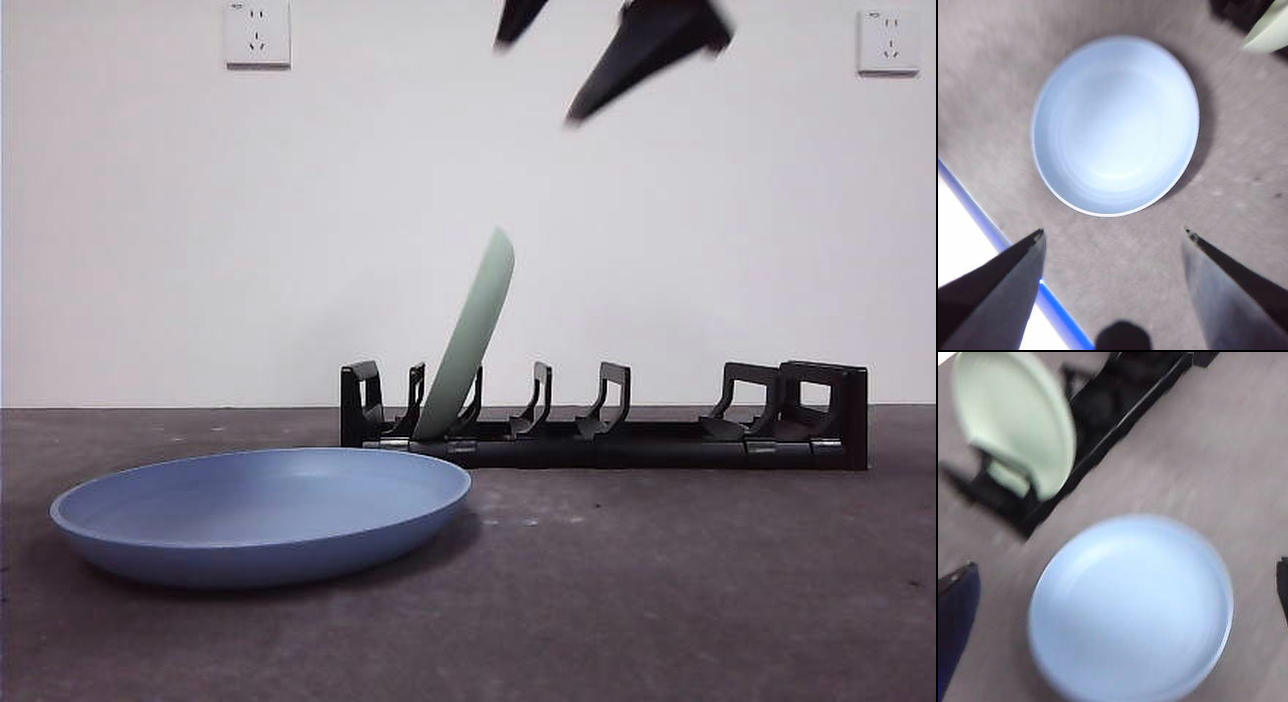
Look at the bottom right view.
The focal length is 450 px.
How far apart are the jaw tips and the green plate at [1015, 409]? Use centimeters.
=> 44.5
What two moves in the plane at right angles to the fingers would put the TCP in line with the blue plate at [1132, 626]? Use centimeters.
=> 0.3 to the right and 21.6 down
In the direction the gripper is pointing, how far off is the blue plate at [1132, 626]? Use centimeters.
=> 25.2
